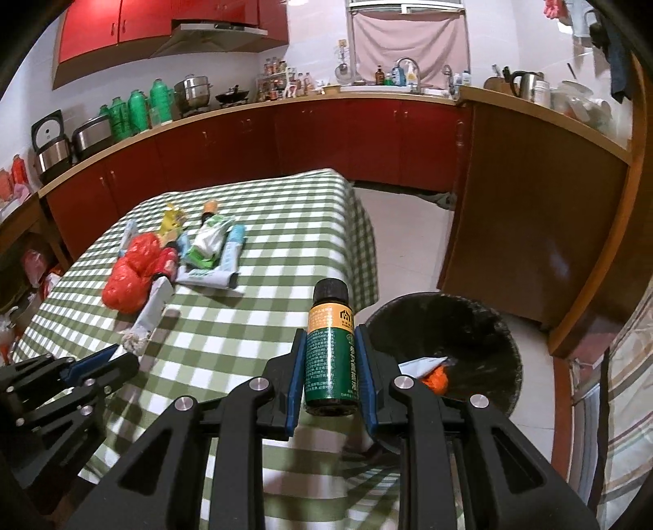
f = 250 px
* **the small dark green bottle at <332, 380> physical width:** 2.1 cm
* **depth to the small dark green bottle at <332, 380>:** 9.3 cm
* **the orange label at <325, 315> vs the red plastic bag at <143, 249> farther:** the red plastic bag
